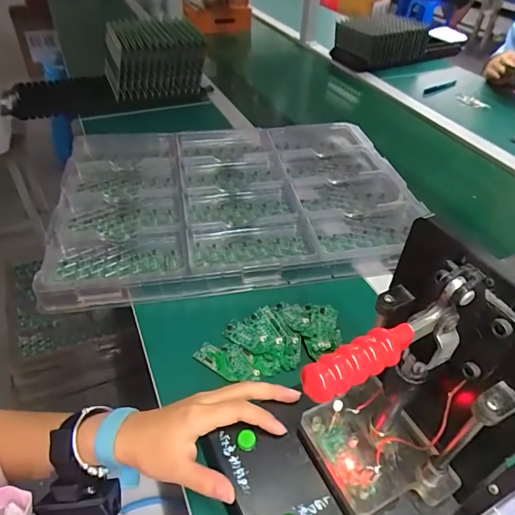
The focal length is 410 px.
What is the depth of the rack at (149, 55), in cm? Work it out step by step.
Endpoints: (106, 60), (204, 60)
Actual size ≈ 23.8 cm
Size in pixels = 204 - 106 = 98 px
Depth = focal length * actual size / size in pixels = 410 * 23.8 / 98 = 99.6 cm
